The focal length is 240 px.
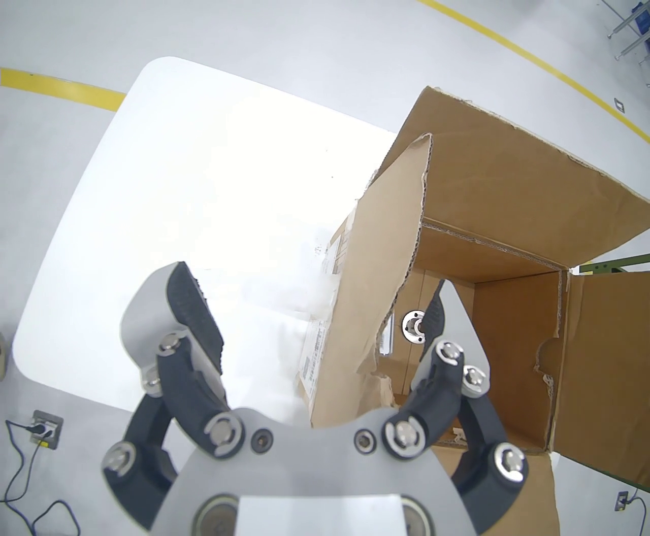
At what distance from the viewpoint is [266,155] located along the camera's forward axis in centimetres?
42.8

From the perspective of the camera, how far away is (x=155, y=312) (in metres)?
0.085

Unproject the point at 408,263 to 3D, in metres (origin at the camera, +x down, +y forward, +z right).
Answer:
(-0.004, 0.138, 0.052)

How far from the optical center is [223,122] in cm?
42.3

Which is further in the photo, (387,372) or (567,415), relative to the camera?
(387,372)

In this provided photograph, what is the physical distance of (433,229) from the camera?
29.0 centimetres

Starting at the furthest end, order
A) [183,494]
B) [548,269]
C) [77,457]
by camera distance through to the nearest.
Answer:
[77,457] → [548,269] → [183,494]

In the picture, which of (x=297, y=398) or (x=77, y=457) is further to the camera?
(x=77, y=457)

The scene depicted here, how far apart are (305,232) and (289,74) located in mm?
1181

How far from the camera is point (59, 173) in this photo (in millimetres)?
897

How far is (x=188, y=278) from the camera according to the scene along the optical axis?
0.104 meters

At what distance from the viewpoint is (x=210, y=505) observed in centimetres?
5.0

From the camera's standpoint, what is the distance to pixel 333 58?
1.235 meters

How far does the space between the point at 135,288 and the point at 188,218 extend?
5.29 inches

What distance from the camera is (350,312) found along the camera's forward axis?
0.657 ft

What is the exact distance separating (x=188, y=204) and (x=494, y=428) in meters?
0.445

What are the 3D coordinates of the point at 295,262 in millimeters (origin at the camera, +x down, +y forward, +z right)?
(-13, 410, -36)

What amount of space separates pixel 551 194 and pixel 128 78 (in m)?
1.552

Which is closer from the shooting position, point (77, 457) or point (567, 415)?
point (567, 415)

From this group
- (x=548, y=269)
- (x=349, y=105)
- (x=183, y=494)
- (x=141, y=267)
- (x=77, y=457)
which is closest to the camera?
(x=183, y=494)

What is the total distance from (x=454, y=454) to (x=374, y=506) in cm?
27.2

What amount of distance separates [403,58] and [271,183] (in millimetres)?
1516

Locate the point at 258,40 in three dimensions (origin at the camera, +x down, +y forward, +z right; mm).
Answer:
(-1165, 1166, -295)
